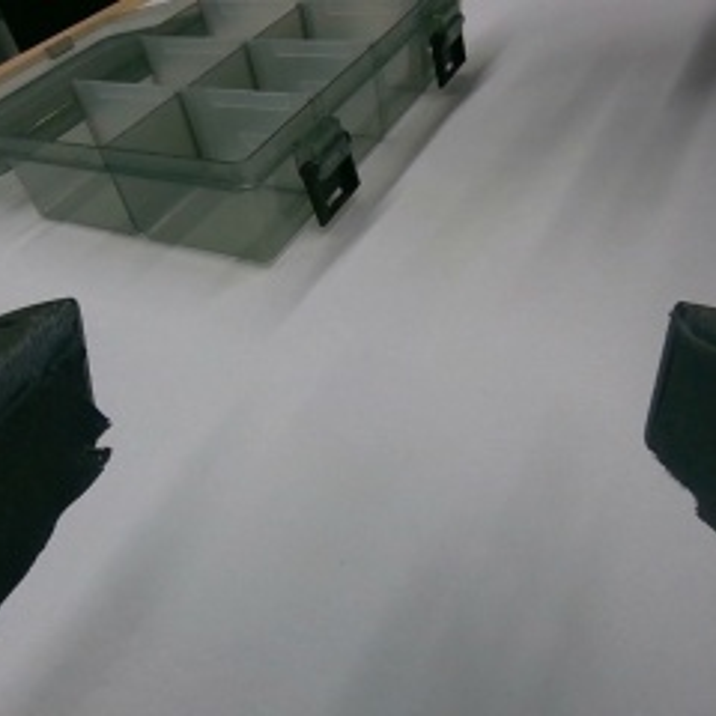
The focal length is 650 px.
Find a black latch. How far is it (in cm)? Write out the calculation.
Location: (326, 159)
Edge pixels: (319, 125), (336, 213)
Apparent span = sqrt((336 - 319)^2 + (213 - 125)^2) = 90 px
Actual span: about 3.3 cm
Depth = focal length * actual span / apparent span = 650 * 3.3 / 90 = 23.8 cm
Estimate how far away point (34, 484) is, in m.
0.079
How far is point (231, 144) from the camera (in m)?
0.261
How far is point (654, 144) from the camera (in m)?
0.254
